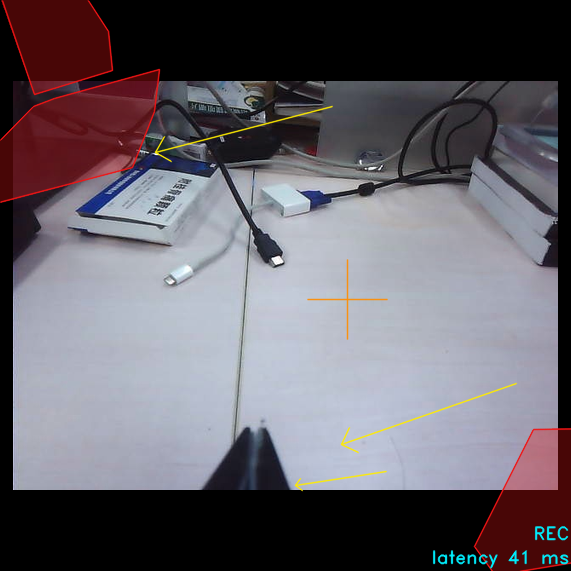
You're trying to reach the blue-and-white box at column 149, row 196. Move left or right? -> left
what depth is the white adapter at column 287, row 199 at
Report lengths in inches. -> 18.7
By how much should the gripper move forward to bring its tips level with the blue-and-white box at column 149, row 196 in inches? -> 14.0
